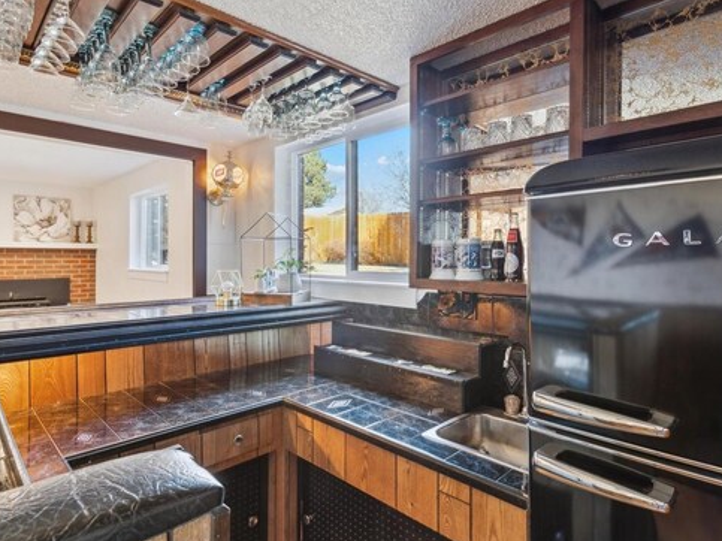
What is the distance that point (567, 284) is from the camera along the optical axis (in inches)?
43.1

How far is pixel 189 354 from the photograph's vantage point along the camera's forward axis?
209 cm

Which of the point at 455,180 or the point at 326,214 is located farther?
the point at 326,214

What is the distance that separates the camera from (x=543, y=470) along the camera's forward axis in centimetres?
110

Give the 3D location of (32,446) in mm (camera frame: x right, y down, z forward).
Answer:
(-1013, 540, 1349)

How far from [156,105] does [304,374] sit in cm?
169

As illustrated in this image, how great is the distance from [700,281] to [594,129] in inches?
27.2

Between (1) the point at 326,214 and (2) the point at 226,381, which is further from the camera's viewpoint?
(1) the point at 326,214

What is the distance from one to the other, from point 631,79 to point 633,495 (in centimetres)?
127

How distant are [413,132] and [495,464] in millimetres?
1363

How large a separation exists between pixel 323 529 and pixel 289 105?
195cm

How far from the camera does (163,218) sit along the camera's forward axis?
4.33 metres

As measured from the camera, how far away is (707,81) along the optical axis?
4.34ft

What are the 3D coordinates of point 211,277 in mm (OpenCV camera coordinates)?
(-1116, 49, 3280)

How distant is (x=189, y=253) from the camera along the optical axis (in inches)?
131

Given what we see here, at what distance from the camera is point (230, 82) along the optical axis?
219 cm

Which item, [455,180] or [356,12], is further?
[455,180]

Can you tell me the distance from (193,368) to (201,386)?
14 centimetres

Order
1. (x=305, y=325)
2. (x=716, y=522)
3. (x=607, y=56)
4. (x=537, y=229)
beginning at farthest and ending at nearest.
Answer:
(x=305, y=325), (x=607, y=56), (x=537, y=229), (x=716, y=522)

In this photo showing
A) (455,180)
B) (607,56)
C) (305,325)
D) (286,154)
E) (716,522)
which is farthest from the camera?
(286,154)

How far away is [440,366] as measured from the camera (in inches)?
75.3

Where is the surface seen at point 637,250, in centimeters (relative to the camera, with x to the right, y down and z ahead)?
(61, -4, 99)

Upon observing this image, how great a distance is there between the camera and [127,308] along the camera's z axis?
231cm
